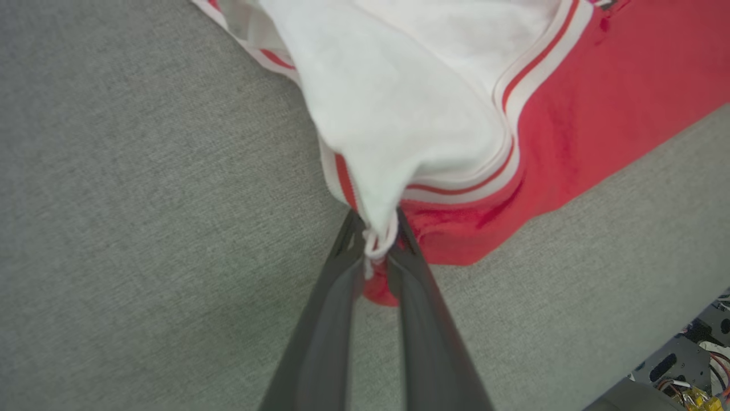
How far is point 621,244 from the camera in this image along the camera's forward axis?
146 millimetres

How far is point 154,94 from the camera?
0.364 ft

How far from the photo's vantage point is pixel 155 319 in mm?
114

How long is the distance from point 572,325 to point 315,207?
152 mm

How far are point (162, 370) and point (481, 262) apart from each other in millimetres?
151

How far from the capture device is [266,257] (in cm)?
11.8

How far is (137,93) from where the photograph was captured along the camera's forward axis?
110 mm

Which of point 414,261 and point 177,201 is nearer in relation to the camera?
point 414,261

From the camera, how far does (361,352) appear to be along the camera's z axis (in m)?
0.127

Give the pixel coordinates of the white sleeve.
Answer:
(399, 103)

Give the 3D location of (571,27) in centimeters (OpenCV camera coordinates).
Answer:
(9.1, -7.4, 11.8)

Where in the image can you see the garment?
(576, 137)

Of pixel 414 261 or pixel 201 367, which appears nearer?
pixel 414 261

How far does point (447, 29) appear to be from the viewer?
0.118 metres

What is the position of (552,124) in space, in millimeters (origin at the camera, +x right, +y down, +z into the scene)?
(88, -33, 127)

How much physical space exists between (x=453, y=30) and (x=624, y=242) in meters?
0.144

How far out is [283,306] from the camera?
0.120 meters

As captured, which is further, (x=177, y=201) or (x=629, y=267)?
(x=629, y=267)

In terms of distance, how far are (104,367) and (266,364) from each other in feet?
0.224
